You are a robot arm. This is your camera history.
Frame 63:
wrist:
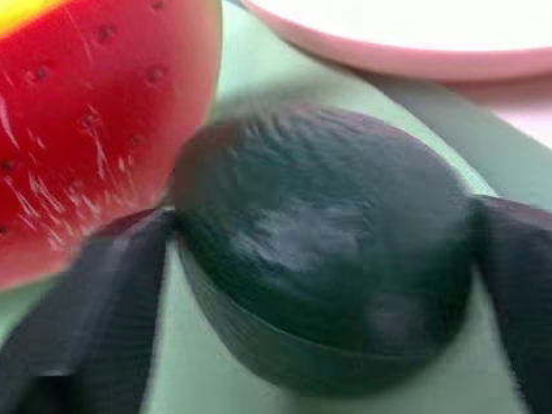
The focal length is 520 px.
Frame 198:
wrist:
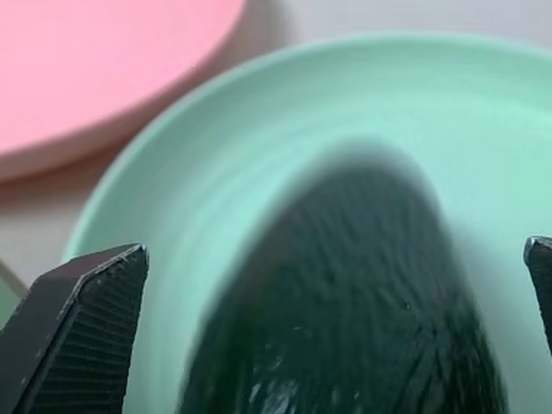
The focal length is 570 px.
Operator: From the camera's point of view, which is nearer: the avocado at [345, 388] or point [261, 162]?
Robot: avocado at [345, 388]
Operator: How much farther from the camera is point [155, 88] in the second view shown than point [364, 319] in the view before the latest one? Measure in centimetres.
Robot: 9.8
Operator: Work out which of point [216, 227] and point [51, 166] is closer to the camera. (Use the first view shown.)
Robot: point [216, 227]
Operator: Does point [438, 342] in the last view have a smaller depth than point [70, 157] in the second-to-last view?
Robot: yes
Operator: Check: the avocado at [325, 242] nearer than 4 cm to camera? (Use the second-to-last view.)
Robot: no
